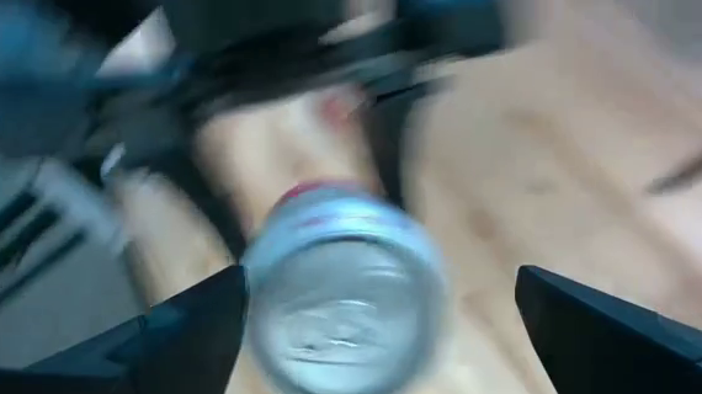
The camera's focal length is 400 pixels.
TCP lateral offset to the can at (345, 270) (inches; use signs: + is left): 0.5
